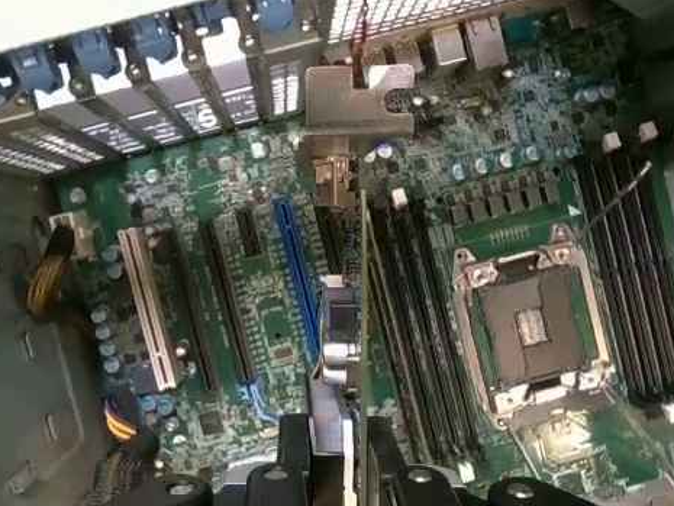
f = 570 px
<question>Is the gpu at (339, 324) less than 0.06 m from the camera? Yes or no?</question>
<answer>No.</answer>
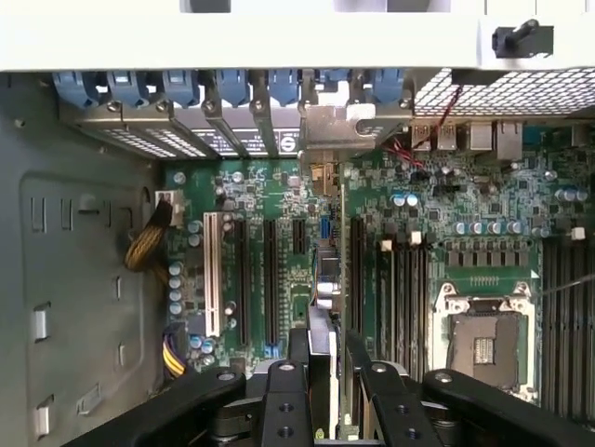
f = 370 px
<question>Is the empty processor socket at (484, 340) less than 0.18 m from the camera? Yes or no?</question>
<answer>No.</answer>
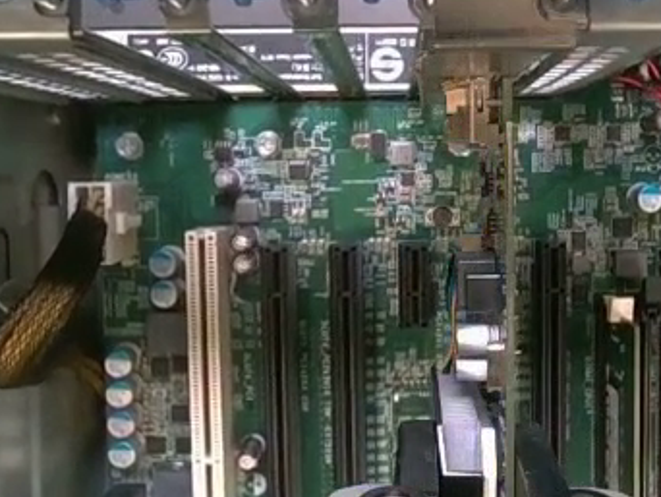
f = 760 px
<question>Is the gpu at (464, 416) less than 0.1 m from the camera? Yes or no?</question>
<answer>No.</answer>
